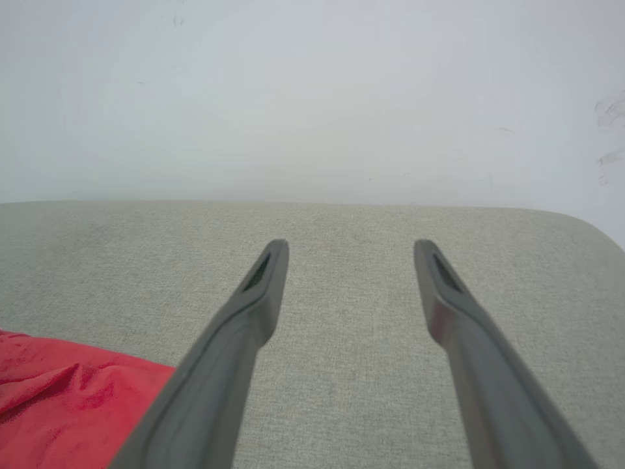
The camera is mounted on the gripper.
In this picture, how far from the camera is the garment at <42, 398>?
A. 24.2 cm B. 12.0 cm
A
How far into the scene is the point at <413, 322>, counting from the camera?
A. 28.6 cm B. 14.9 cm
A
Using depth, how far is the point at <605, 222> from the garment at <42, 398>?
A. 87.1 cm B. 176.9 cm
A
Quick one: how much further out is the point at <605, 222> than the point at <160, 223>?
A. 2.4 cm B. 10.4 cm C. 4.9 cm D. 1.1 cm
B
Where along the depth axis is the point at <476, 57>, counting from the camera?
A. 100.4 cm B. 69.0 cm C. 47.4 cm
C
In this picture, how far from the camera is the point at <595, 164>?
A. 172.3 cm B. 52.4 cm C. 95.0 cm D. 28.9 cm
B
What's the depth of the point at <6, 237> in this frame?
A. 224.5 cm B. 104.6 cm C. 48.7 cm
C
